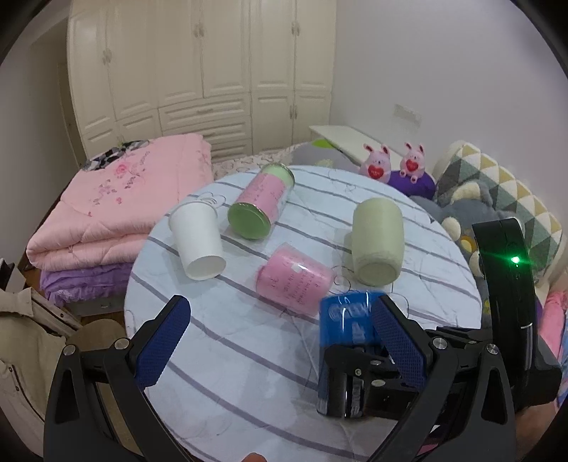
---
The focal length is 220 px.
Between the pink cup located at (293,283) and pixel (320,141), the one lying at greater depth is pixel (320,141).
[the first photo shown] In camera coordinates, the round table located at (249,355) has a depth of 19.6 centimeters.
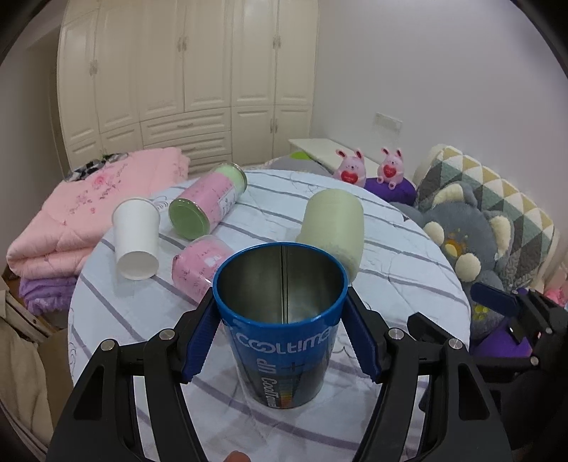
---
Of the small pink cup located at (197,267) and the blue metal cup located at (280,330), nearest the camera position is the blue metal cup.
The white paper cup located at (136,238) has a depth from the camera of 20.5 centimeters.
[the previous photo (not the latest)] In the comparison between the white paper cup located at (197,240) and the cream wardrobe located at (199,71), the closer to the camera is the white paper cup.
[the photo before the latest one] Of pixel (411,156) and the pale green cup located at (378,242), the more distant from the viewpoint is pixel (411,156).
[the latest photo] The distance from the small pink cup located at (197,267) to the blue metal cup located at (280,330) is 11.9 centimeters.
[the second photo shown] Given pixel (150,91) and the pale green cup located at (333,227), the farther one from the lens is pixel (150,91).
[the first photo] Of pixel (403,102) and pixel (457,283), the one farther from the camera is pixel (403,102).
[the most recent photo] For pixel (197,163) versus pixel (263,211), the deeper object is pixel (197,163).
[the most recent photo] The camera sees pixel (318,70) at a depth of 155.0 centimeters.
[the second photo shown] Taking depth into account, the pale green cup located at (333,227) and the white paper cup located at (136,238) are 21.2 centimeters apart.
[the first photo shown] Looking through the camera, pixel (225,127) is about 168.6 centimeters away.
